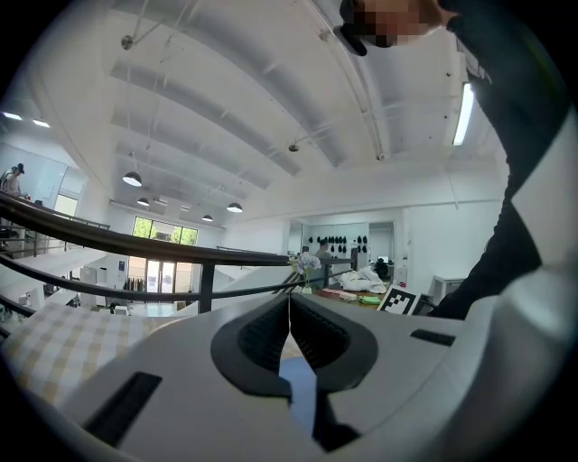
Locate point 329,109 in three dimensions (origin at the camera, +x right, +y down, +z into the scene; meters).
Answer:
(0.792, -2.267, 2.073)

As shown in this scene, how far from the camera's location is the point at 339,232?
514.3 centimetres

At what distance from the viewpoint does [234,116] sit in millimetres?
2437

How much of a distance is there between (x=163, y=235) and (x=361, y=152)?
27.661 ft

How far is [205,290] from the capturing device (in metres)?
0.569

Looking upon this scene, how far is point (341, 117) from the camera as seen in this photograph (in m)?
2.166

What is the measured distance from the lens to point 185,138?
111.37 inches

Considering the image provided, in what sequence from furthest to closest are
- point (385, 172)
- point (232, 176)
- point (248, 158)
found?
point (232, 176) → point (248, 158) → point (385, 172)

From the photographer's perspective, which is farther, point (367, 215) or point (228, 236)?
point (228, 236)

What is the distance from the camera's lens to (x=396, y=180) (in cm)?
255.8

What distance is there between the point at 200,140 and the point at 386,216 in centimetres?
611.4

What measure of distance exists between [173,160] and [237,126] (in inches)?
104.55

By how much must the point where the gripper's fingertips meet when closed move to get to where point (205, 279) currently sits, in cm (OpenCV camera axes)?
(-40.3, 19.5, 46.7)

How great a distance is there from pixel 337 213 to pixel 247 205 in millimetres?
4087

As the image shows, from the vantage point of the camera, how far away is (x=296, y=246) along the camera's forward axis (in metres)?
5.609

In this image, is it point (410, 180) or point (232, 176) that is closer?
point (410, 180)

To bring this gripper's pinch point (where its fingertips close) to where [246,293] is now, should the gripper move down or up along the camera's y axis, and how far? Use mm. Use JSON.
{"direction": "down", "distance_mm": 348}

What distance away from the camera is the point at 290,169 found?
4190mm

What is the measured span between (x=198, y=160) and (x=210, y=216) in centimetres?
338.0

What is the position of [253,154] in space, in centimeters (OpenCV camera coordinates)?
(-101.3, -215.5, 368.2)

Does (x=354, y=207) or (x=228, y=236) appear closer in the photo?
(x=354, y=207)

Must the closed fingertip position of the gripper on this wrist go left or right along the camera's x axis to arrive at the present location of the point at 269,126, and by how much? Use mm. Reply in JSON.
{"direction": "left", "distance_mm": 427}

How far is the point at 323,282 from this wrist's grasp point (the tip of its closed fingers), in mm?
1676

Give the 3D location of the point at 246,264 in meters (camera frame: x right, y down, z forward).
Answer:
(-0.244, 0.218, 0.767)

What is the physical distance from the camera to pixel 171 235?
549.5cm

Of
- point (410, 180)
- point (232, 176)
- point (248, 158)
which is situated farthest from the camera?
point (232, 176)

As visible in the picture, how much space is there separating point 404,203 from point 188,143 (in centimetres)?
572.0
